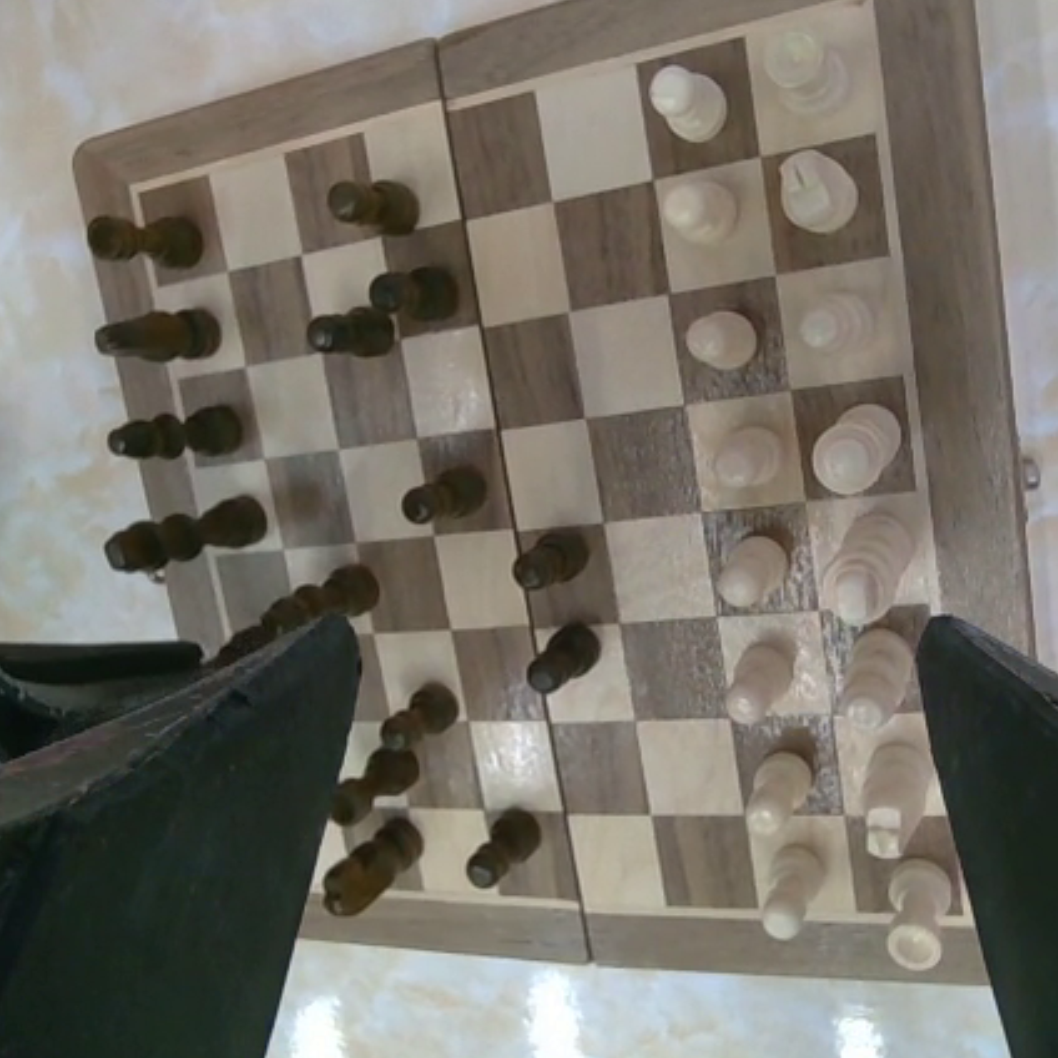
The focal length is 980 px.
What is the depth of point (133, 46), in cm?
33.9
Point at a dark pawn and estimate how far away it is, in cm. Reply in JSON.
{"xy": [572, 652], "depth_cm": 28.4}
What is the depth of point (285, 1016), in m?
0.403
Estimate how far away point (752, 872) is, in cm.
29.3
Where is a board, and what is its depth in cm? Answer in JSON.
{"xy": [560, 385], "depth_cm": 28.3}
